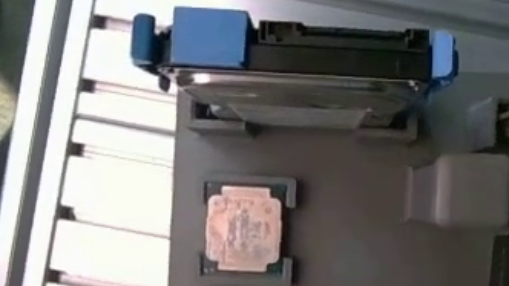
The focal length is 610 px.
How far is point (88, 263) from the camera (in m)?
0.37
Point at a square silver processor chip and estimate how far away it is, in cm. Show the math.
Location: (241, 213)
Endpoints: (243, 187), (243, 271)
Span in pixels = 271 − 187 = 84 px
True span ≈ 4.9 cm
Depth = focal length × true span / span in pixels = 610 × 4.9 / 84 = 35.6 cm
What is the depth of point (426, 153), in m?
0.36
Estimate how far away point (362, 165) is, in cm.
36.4
